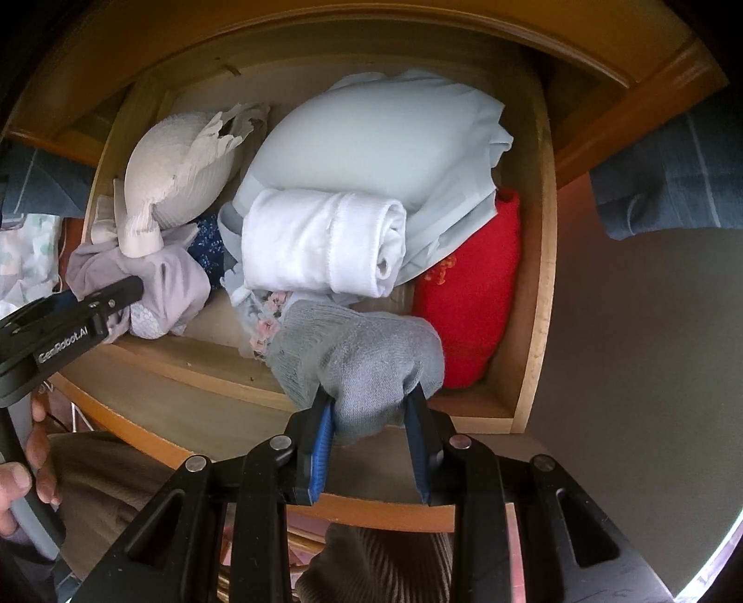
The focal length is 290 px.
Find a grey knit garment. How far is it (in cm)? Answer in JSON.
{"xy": [362, 357], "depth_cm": 10.3}
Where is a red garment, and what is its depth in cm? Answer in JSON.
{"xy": [469, 297], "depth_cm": 15.0}
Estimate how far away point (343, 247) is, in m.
0.129
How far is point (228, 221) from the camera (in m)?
0.179
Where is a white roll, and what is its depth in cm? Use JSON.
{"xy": [325, 241], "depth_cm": 13.1}
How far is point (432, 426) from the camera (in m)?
0.087
